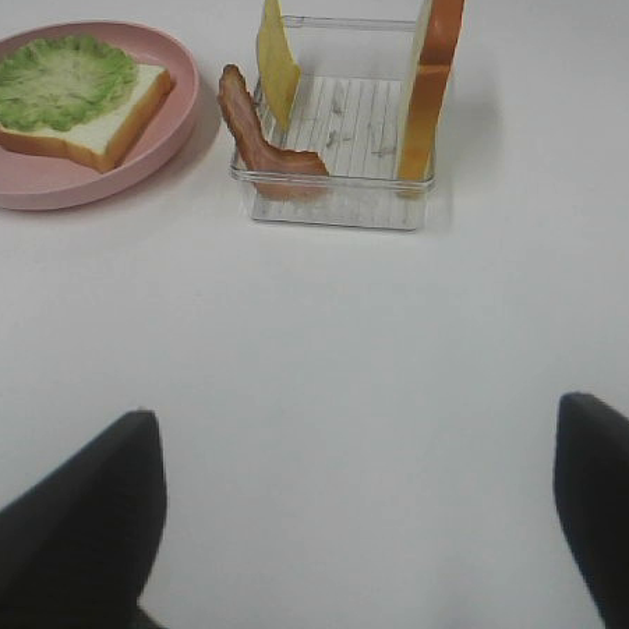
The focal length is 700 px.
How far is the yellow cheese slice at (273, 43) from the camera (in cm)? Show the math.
Physical size ≈ 8.8 cm
Endpoints: (265, 1), (288, 118)
Apparent size = sqrt((288 - 265)^2 + (118 - 1)^2) = 119 px
Distance = focal length * physical size / apparent size = 700 * 8.8 / 119 = 51.8 cm
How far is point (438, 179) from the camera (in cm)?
50.8
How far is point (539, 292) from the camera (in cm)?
44.0
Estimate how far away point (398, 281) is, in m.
0.45
